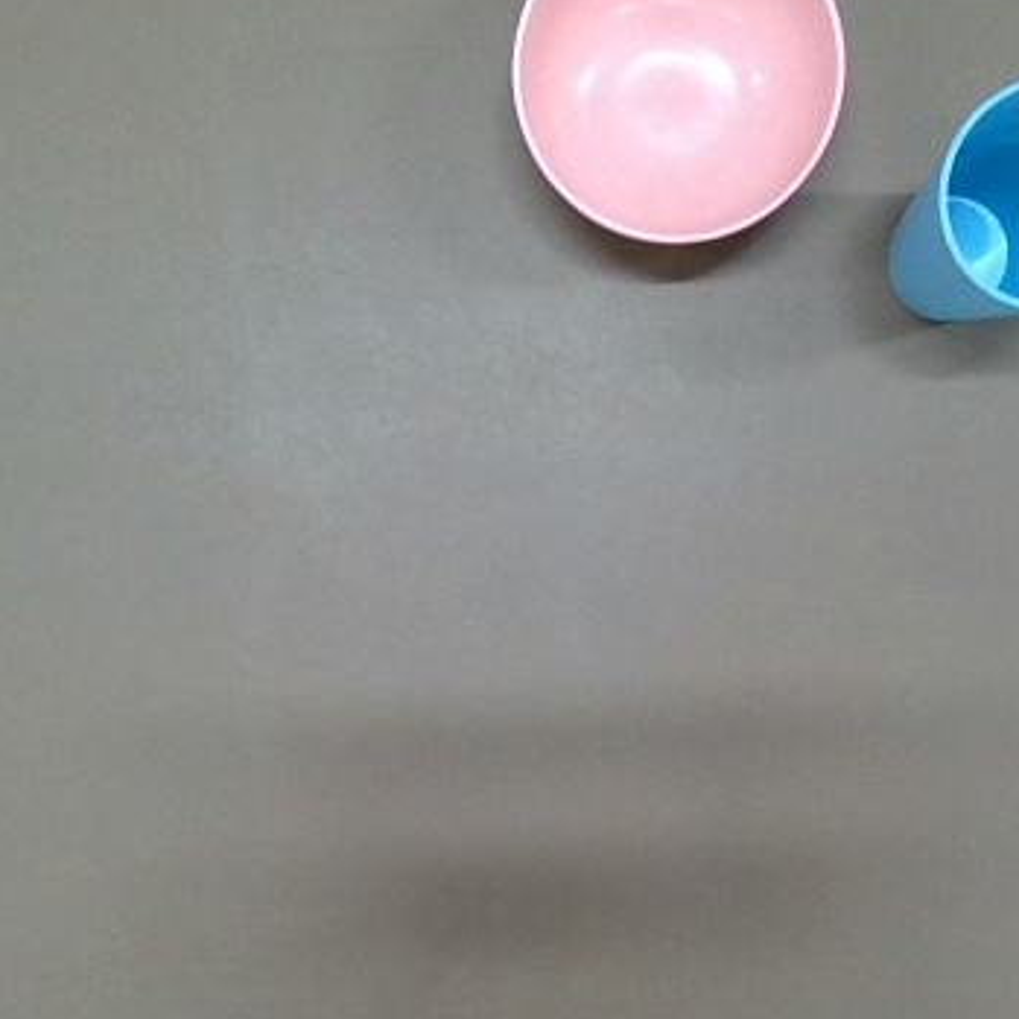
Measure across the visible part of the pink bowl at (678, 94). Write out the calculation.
Real span ≈ 13.3 cm
Opposite edges: (518, 106), (839, 106)
Span in pixels = 839 − 518 = 321 px
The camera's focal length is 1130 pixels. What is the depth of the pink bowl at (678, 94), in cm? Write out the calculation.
Depth = focal length × real span ÷ span in pixels = 1130 × 13.3 ÷ 321 = 46.8 cm
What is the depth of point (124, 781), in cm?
55.4
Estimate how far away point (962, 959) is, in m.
0.561
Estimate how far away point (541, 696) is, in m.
0.546
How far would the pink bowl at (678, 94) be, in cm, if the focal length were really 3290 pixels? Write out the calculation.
Depth = focal length × real span ÷ span in pixels = 3290 × 13.3 ÷ 321 = 136.3 cm
